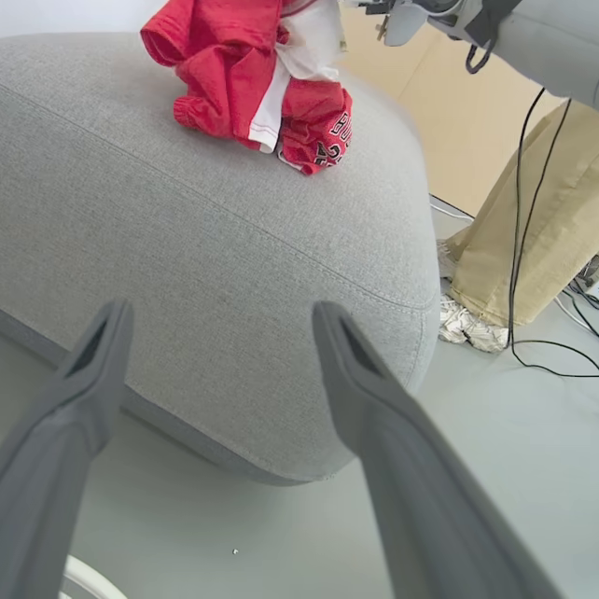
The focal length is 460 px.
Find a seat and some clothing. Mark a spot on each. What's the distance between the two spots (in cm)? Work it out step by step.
Seat: at (158, 206), depth: about 40.0 cm
Clothing: at (231, 31), depth: about 37.3 cm
Difference across the image: about 15.6 cm
Depth difference = 40.0 - 37.3 = 2.7 cm
Total distance = sqrt(difference across the image^2 + depth difference^2) = sqrt(15.6^2 + 2.7^2) = 15.8 cm
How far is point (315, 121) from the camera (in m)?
0.431
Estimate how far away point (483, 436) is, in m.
0.891
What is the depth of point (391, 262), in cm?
41.7
